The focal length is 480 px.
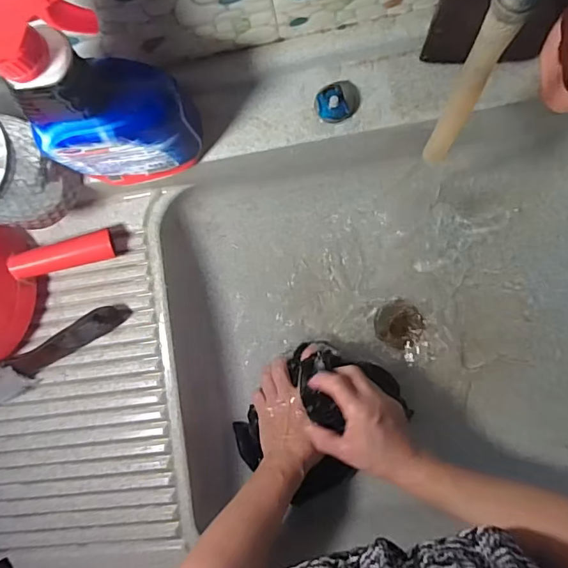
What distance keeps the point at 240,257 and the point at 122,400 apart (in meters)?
0.237

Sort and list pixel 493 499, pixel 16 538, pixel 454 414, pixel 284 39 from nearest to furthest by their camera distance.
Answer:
1. pixel 284 39
2. pixel 493 499
3. pixel 16 538
4. pixel 454 414

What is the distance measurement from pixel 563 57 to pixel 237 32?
0.937 feet

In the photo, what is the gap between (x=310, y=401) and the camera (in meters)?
0.581

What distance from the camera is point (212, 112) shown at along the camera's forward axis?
471 mm

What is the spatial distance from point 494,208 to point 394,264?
0.463 ft

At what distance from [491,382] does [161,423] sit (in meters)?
0.422

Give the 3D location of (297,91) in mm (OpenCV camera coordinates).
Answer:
(12, -189, 469)

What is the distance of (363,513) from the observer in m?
0.603

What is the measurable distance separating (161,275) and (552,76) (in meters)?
0.432

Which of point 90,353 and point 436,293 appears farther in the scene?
point 436,293

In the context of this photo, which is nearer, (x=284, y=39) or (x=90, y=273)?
(x=284, y=39)

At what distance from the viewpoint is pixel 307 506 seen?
619mm

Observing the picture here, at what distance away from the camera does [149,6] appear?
34.2 cm

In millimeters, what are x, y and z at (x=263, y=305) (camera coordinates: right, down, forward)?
(-30, 28, 668)

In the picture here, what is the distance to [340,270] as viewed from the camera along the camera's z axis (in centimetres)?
66.8

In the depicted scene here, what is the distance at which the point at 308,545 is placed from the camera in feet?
1.816

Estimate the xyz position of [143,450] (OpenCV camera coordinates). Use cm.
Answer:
(-16.2, 18.9, 54.5)

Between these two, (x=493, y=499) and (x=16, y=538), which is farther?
(x=16, y=538)

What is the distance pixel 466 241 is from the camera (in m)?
0.648

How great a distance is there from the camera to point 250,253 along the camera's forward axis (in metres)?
0.654

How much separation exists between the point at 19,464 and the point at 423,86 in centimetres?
60.3

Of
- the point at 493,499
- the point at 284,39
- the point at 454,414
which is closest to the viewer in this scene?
the point at 284,39
